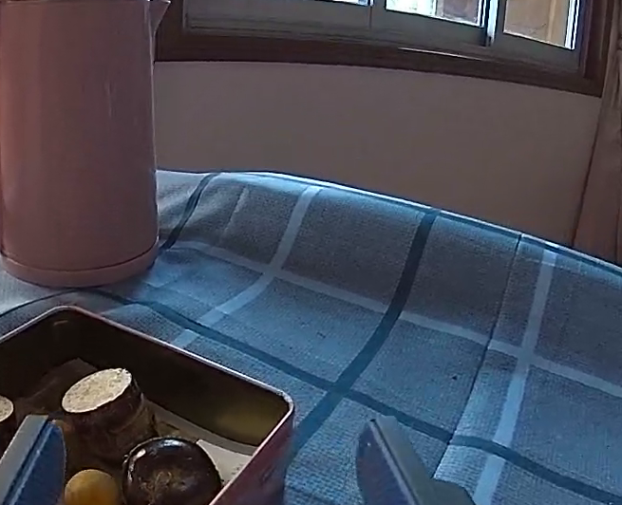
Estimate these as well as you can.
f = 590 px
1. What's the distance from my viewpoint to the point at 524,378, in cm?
37.4 centimeters
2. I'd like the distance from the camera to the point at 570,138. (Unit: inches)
83.0 inches
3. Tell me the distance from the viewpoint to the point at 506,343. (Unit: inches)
15.8 inches
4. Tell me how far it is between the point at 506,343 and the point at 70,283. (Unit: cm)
32.6 centimeters
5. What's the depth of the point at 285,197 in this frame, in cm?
50.2 centimeters
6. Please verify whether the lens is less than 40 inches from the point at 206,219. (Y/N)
Y
